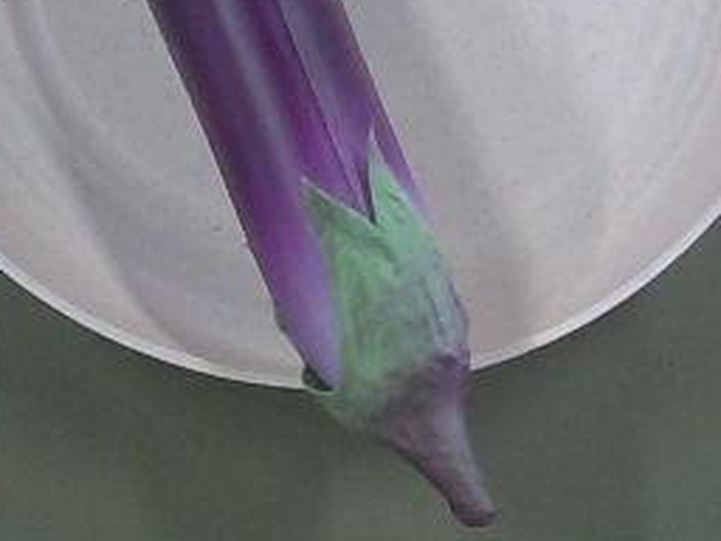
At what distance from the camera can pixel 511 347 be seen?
0.942 feet

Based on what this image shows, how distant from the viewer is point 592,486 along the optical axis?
1.022 feet

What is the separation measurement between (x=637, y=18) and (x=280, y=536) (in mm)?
153

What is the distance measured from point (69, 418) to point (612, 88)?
0.504 feet

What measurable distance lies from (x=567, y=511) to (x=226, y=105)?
0.125m

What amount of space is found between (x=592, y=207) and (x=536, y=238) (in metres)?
0.015

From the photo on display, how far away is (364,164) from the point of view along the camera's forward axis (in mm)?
264

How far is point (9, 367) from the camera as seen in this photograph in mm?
317

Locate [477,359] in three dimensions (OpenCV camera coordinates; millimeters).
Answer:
(26, 20, 288)

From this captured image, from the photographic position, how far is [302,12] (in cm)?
27.5

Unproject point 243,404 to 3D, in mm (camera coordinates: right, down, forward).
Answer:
(-28, 32, 316)

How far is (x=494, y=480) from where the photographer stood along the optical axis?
0.312m

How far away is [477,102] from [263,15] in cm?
7.0

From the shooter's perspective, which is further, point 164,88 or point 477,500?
point 164,88

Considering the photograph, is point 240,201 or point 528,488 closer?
point 240,201

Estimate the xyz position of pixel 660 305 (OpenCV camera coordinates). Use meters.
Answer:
(0.073, 0.009, 0.318)

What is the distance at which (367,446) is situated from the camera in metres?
0.314

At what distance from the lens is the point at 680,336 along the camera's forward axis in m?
0.317

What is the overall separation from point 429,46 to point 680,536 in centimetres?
13.3

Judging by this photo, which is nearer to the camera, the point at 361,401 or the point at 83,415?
the point at 361,401

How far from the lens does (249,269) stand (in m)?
0.311
